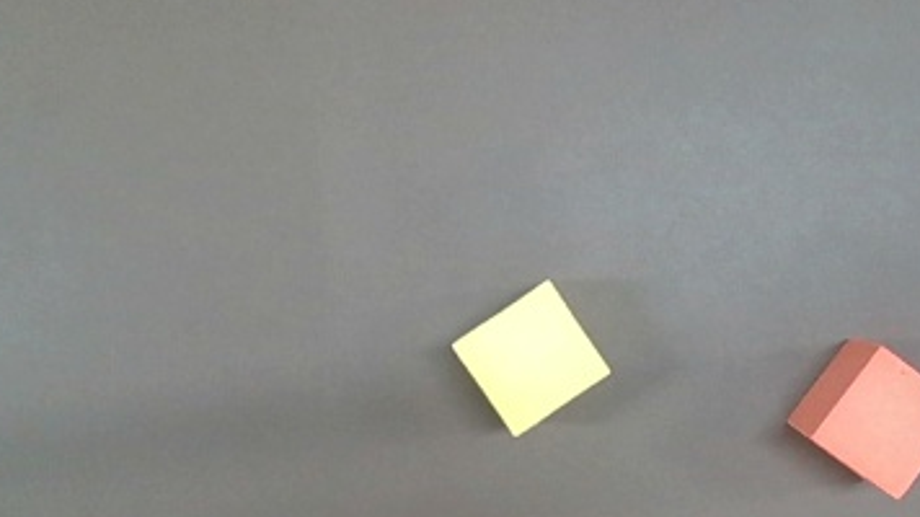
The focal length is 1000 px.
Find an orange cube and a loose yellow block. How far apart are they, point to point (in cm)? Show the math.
Orange cube: pixel (874, 420), depth ≈ 53.8 cm
Loose yellow block: pixel (531, 355), depth ≈ 52.9 cm
Offset across the image ≈ 18.8 cm
Depth offset = 53.8 - 52.9 = 0.9 cm
Straight-line distance = √(offset across the image² + depth offset²) = √(18.8² + 0.9²) = 18.8 cm
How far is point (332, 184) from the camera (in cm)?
57.6
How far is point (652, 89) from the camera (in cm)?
56.9
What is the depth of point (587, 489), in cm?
59.7
